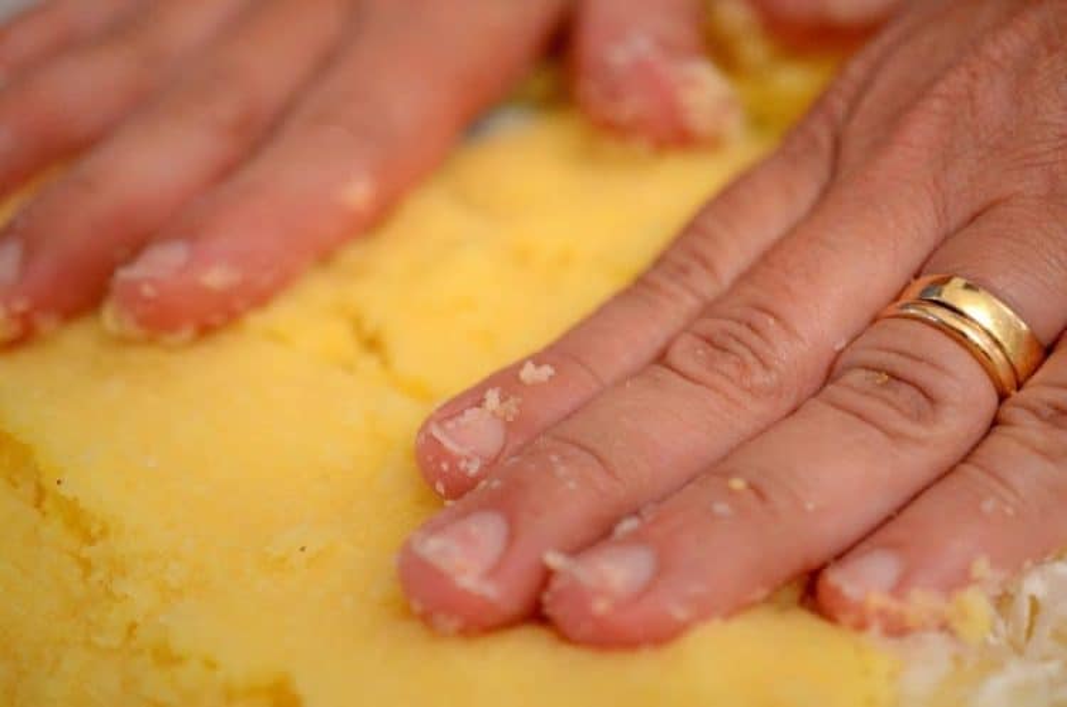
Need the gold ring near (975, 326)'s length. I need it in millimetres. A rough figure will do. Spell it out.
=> twenty millimetres
